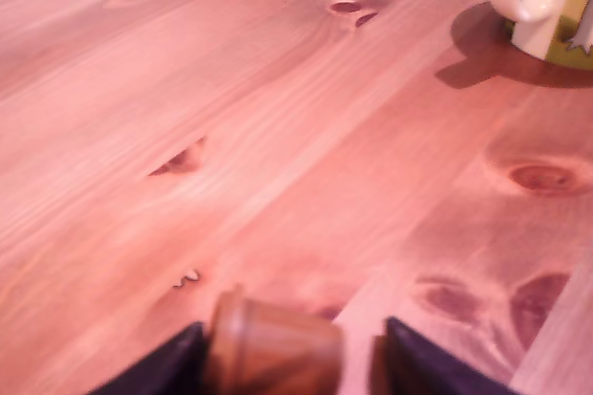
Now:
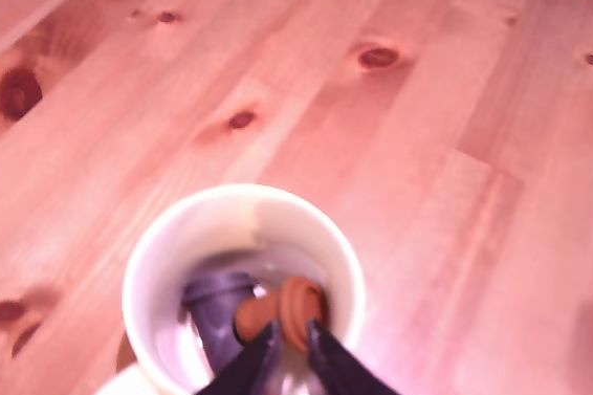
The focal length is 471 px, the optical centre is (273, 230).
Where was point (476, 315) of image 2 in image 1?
out of view
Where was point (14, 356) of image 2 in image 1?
[359, 26]
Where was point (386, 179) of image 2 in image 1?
out of view
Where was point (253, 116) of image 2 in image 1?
out of view
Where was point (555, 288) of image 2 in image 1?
out of view
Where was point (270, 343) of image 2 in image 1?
on the gripper
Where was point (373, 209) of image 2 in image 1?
out of view
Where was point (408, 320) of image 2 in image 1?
out of view
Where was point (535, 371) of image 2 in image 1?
out of view
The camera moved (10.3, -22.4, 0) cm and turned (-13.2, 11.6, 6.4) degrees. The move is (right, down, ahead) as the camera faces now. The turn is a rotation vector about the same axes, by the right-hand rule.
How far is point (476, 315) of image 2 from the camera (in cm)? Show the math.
Match in image 1: out of view, so can't triangulate
Depth by eye ≈ 24.6 cm
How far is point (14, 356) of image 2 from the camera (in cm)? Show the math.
Match in image 1: (359, 26)
Lens distortion: small
Corrected for the turn = (359, 26) rotated by (13.2, -11.6, -6.4) degrees = (235, -121)
Shift in y = -121 - 356 = -477 px
Pixels from centre = -121 - 230 = -351 px
Depth = (focal length · move down - pixels from centre · move ahead) / shift = (471 · (-22.4) - (-351) · 0) / (-477) = (-10550.4 - 0) / (-477) = -10550.4 / (-477) = 22.1 cm
